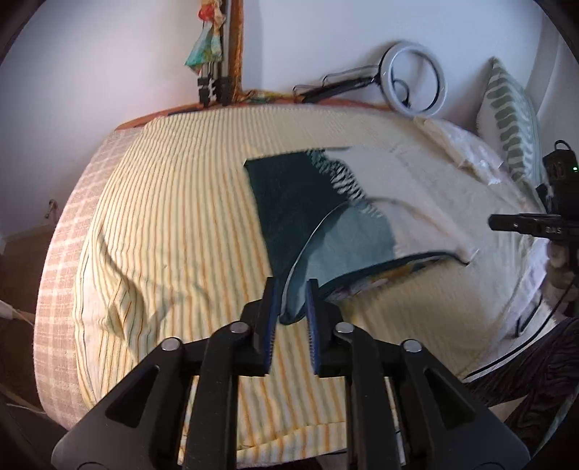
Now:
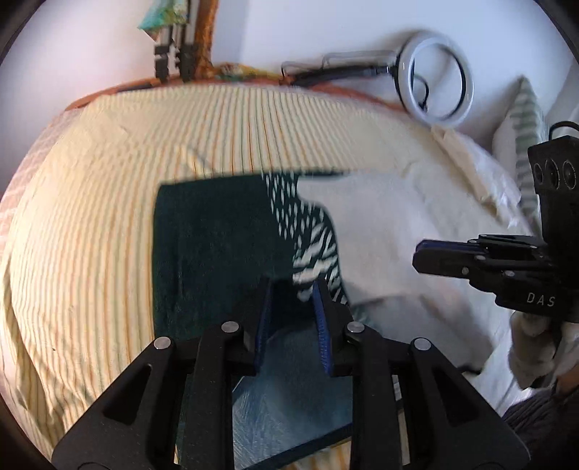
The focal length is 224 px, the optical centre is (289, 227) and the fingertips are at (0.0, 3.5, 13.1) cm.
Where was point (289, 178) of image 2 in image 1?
[319, 151]
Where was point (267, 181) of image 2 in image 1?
[307, 154]
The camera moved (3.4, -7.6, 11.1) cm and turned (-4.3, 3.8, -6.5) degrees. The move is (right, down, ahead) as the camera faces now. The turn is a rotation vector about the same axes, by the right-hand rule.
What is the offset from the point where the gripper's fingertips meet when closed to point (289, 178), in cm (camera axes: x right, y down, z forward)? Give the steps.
Same point in image 1: (319, 151)
Lens distortion: too large to triangulate
Depth by eye ≈ 15.9 cm
Right of the camera = (x − centre x) × depth / focal length = (289 − 289) × 15.9 / 224 = 0.0 cm
Down from the camera = (y − centre y) × depth / focal length = (178 − 227) × 15.9 / 224 = -3.5 cm
From the fingertips = (right, down, depth) − fingertips = (0.0, -3.5, 15.9) − (0.0, 3.5, 13.1) = (0.0, -7.0, 2.8) cm
If I closed now, would that point be between the fingertips? no
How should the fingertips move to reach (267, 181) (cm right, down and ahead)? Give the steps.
Same point in image 1: (307, 154)
Lens distortion: small
Without the rotation = (307, 154) rotated by (4.3, -3.8, 6.5) degrees = (302, 137)
Parallax in y = 137 − 181 = -44 px
Pixels from centre = 137 − 227 = -90 px
Depth = (focal length × move down − pixels from centre × move ahead) / parallax = (224 × (-7.6) − (-90) × 11.1) / (-44) = (-1702.4 − (-999)) / (-44) = -703.4 / (-44) = 16.0 cm
Right of the camera = (x − centre x) × depth / focal length = (267 − 289) × 16.0 / 224 = -1.6 cm
Down from the camera = (y − centre y) × depth / focal length = (181 − 227) × 16.0 / 224 = -3.3 cm
From the fingertips = (right, down, depth) − fingertips = (-1.6, -3.3, 16.0) − (0.0, 3.5, 13.1) = (-1.6, -6.8, 2.9) cm
If I closed now, would that point be between the fingertips? no
